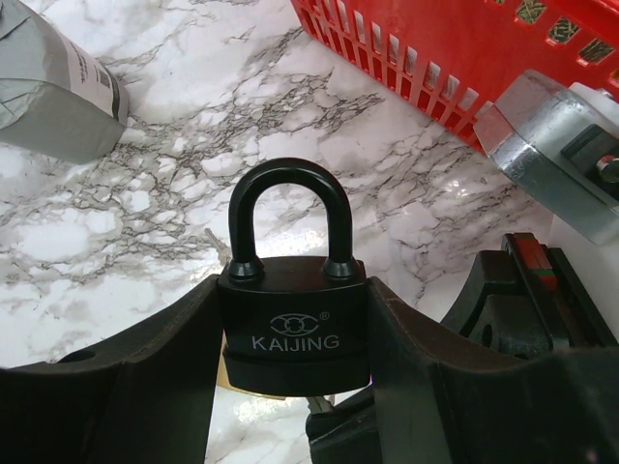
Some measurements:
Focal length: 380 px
Input: Longest visible extent of the black padlock?
Options: 5.3 in | 8.6 in | 2.0 in | 3.2 in
Output: 3.2 in
Input: Width of the black padlock please.
Options: 19.6 in | 4.3 in | 2.0 in | 9.2 in
Output: 2.0 in
